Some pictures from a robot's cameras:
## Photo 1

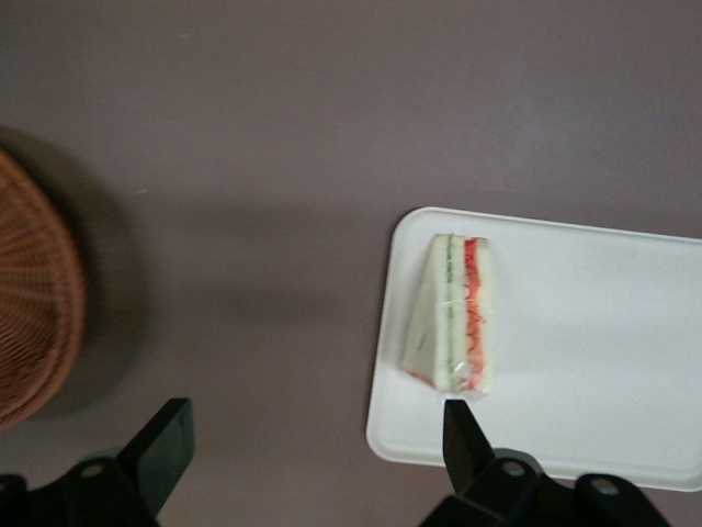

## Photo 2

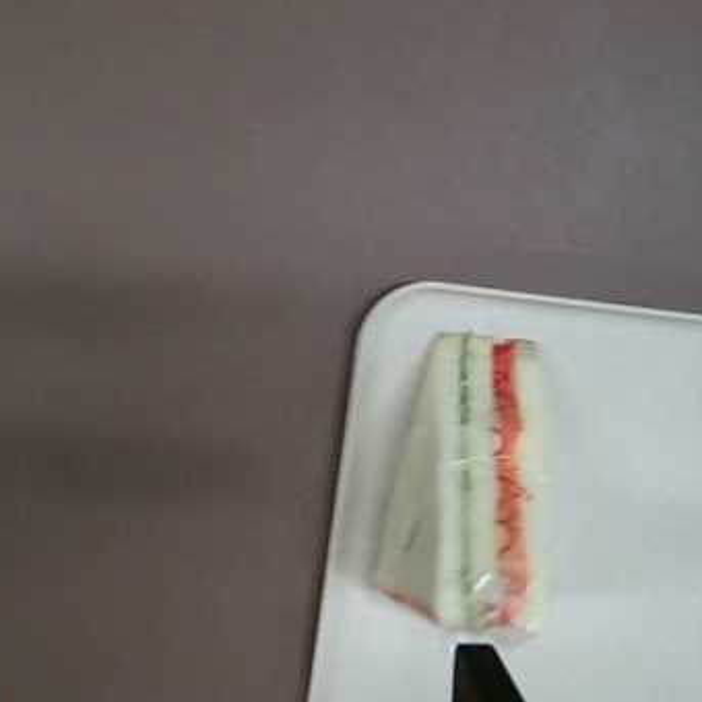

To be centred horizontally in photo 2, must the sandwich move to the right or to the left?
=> left
